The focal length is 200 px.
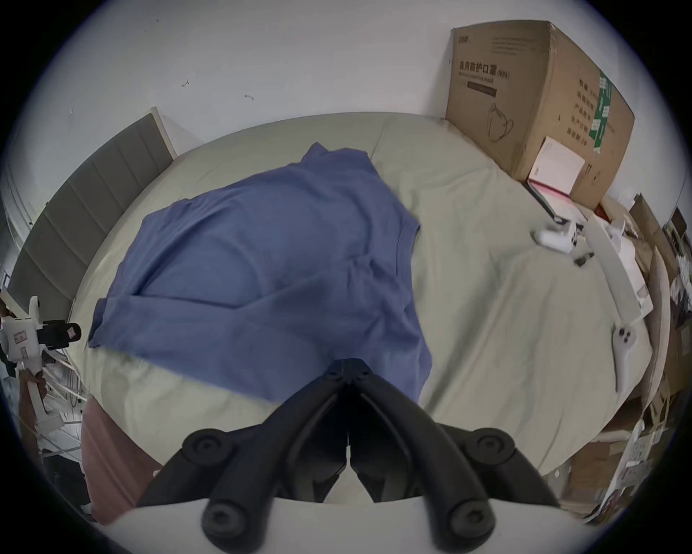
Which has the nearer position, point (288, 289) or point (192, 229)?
point (288, 289)

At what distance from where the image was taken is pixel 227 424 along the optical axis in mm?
149

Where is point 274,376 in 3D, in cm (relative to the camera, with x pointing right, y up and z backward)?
(-6.9, -9.5, -17.5)

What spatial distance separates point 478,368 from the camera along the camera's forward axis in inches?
6.53

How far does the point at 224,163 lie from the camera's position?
493 mm

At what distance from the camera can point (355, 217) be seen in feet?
0.932

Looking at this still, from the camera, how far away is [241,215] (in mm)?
318

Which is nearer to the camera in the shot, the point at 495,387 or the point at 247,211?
the point at 495,387

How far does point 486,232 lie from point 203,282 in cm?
42.7

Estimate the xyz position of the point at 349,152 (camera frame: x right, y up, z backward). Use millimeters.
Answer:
(6, 249, -358)

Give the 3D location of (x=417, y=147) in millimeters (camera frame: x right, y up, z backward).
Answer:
(187, 339, -444)

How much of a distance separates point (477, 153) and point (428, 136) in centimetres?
16.0

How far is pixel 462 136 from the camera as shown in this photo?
534mm

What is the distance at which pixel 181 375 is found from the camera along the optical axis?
0.176m

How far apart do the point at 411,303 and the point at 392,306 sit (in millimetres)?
24

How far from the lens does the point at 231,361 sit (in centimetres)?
18.5

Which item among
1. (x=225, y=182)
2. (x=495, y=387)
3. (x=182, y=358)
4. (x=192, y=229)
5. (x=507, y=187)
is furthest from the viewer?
(x=225, y=182)

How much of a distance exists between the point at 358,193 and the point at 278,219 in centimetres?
13.3

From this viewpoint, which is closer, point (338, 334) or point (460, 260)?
point (338, 334)

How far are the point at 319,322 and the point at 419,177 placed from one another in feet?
1.089

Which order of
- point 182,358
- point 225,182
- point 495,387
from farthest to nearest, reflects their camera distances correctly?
point 225,182, point 182,358, point 495,387

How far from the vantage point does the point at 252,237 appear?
28.7 centimetres

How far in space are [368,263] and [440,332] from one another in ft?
0.359
